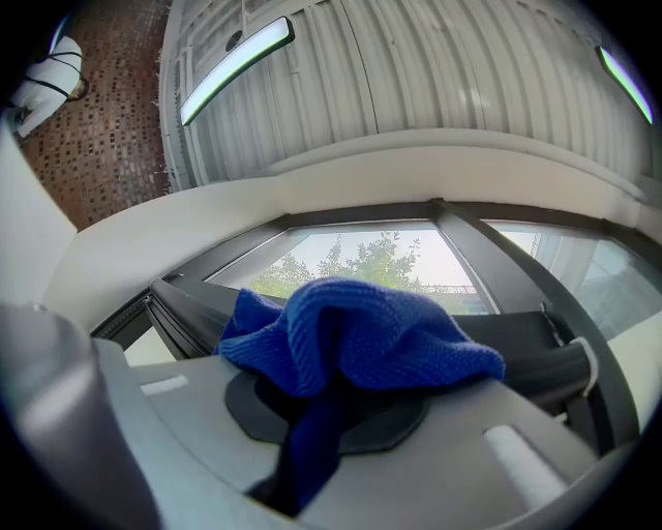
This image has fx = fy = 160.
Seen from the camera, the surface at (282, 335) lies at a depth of 0.066 m.
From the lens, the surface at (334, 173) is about 0.844 m away.
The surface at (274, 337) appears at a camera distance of 0.066 m.
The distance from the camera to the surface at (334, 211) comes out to 0.946 m.
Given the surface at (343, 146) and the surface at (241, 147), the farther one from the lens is the surface at (241, 147).
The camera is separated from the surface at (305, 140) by 1.016 m.
